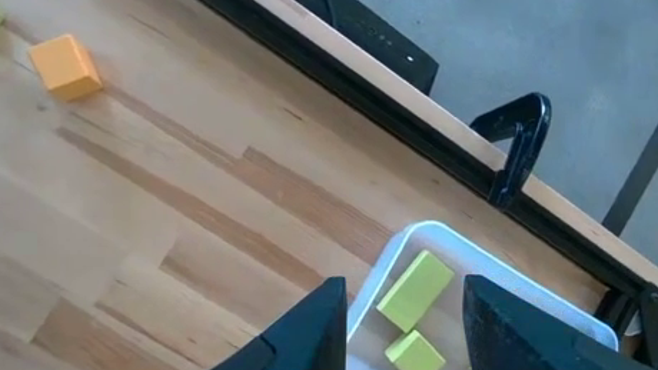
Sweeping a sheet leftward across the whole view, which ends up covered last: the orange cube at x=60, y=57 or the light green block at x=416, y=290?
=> the orange cube
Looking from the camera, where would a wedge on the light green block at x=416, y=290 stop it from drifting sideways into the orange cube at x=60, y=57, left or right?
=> left
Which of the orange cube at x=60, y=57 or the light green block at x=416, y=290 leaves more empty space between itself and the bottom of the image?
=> the orange cube
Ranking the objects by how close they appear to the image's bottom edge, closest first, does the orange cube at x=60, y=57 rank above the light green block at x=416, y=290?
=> no
